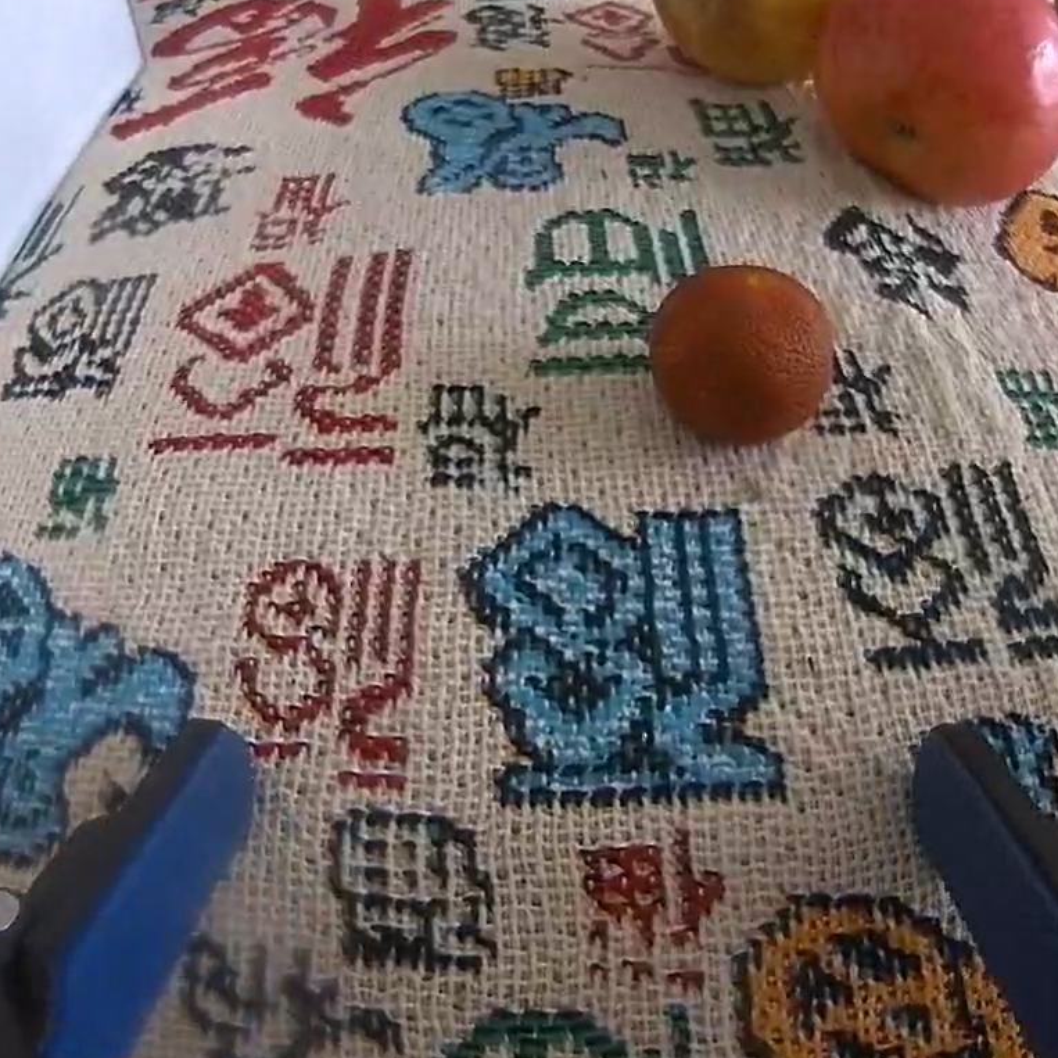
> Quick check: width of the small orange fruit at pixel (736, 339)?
1.2 inches.
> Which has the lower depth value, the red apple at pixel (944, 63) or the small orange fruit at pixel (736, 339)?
The small orange fruit.
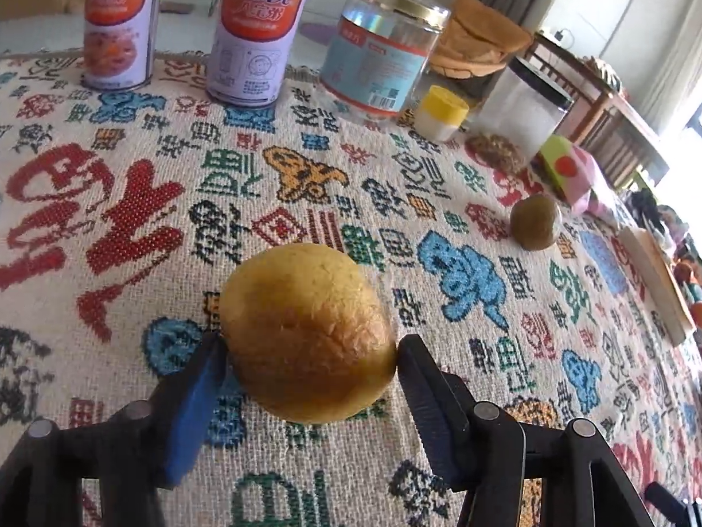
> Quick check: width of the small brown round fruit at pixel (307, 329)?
2.1 inches.
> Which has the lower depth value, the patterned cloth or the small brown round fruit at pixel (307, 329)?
The small brown round fruit.
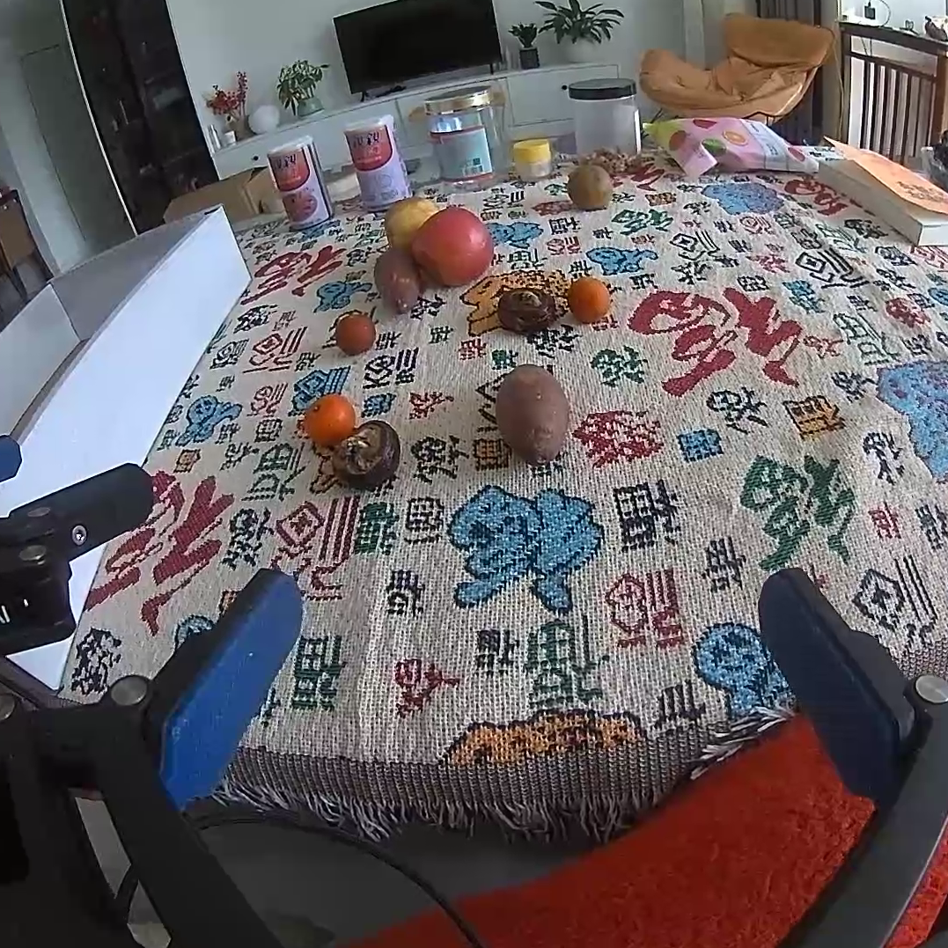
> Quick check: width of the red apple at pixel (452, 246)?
2.5 inches.
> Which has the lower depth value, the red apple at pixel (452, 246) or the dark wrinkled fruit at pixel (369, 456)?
The dark wrinkled fruit.
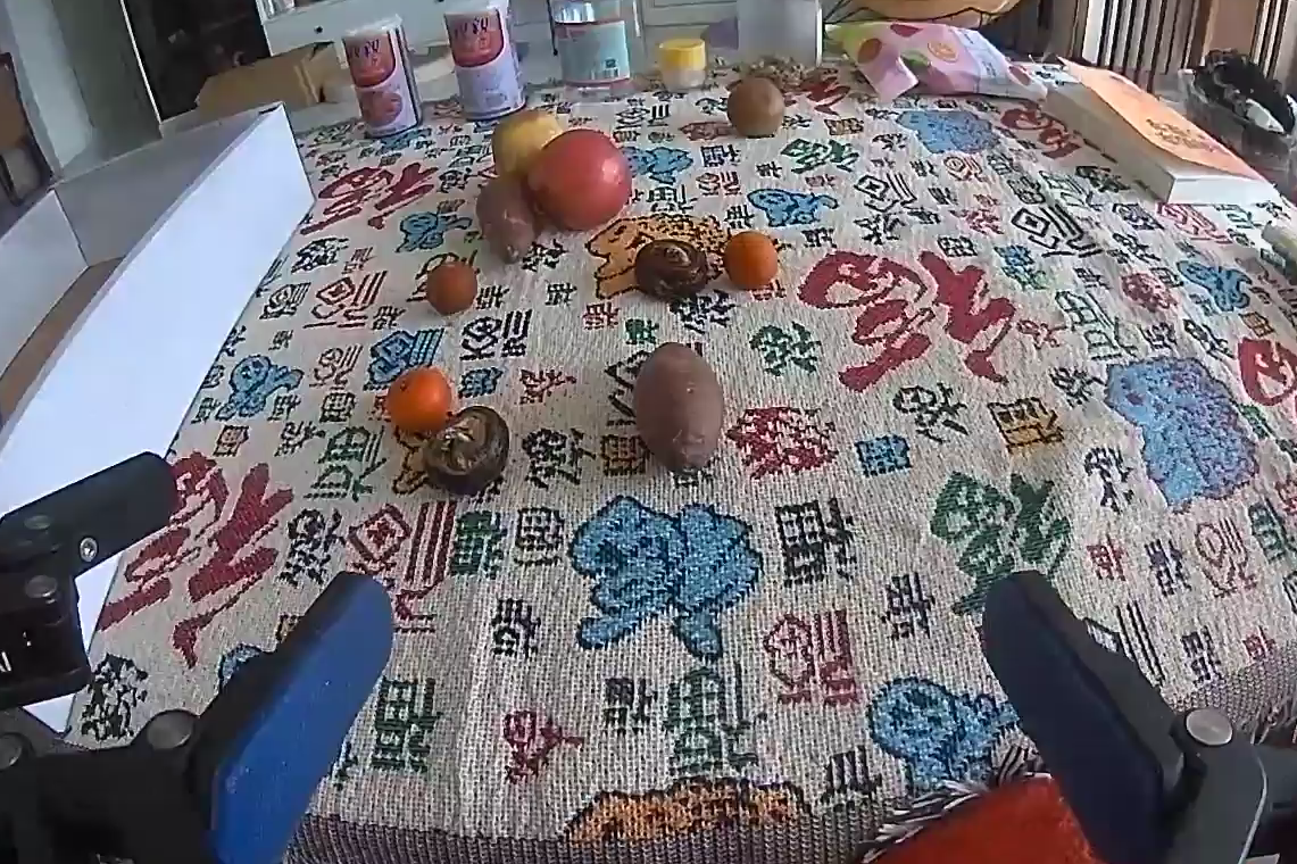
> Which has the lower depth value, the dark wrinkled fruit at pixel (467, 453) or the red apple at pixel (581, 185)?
The dark wrinkled fruit.
